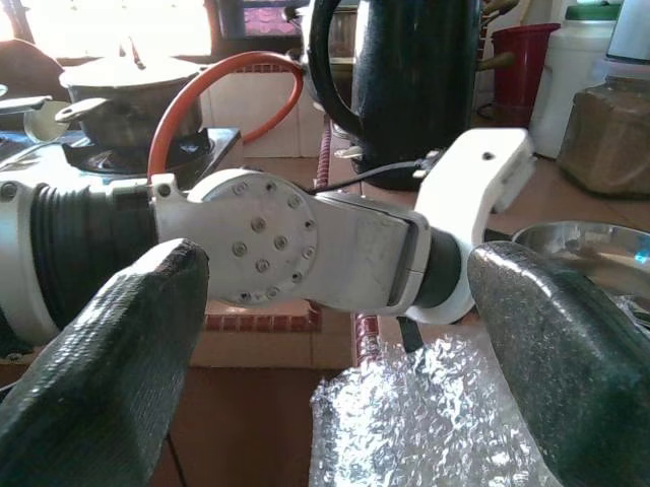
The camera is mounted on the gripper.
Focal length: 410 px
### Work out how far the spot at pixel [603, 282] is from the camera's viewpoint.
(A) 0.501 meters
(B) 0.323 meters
B

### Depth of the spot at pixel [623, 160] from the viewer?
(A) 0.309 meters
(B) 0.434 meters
B

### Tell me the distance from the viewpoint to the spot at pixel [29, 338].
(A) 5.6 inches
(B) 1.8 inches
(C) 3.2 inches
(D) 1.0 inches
A

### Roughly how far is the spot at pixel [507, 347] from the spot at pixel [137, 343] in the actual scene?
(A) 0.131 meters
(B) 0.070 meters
B

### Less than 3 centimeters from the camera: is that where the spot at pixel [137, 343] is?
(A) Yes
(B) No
B

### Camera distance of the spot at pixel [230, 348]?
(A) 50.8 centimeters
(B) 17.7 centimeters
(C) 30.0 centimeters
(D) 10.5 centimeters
A

